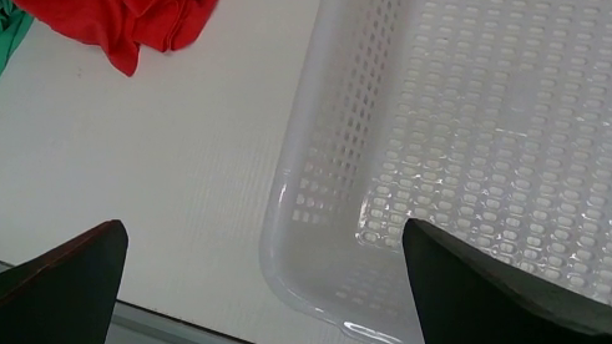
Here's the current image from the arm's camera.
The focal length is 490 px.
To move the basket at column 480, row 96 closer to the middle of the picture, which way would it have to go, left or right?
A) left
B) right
A
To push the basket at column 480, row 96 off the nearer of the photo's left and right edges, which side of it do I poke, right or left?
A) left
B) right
A
